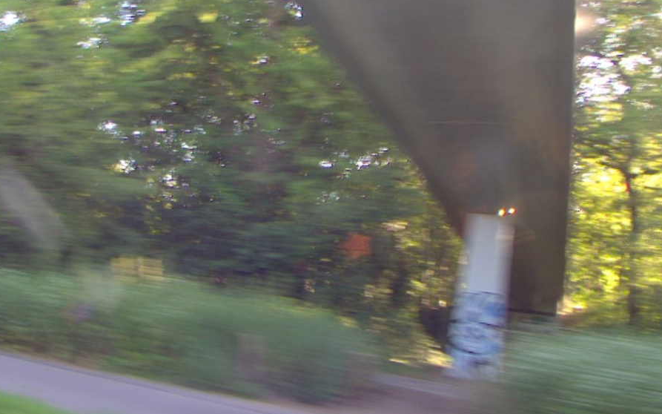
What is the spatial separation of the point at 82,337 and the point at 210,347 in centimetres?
229

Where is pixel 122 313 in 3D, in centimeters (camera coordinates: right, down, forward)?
(-319, 155, 1086)

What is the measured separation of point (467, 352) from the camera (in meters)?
20.6

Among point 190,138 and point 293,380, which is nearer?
point 293,380

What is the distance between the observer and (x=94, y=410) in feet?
26.1

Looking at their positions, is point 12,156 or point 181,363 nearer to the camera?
point 181,363

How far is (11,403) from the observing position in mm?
7130

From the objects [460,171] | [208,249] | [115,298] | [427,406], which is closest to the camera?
[115,298]

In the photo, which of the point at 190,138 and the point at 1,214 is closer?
the point at 1,214

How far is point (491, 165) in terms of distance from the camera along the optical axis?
17.6m

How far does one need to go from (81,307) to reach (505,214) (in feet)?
42.8

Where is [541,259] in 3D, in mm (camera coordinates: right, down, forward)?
(8085, 2104, 30950)

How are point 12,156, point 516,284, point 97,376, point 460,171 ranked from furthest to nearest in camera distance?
1. point 516,284
2. point 460,171
3. point 12,156
4. point 97,376

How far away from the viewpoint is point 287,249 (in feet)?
66.2

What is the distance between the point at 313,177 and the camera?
2241 centimetres

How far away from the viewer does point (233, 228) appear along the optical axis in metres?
24.5

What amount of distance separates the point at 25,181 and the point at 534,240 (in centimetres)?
1834

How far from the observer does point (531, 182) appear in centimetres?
1974

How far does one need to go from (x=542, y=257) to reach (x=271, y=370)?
21874 millimetres

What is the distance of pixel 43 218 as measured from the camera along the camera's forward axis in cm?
1588

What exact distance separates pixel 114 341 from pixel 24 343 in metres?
1.66

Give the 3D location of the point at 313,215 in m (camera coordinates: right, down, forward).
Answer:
(-0.56, 0.27, 22.18)

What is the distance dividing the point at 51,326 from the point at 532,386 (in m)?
6.99
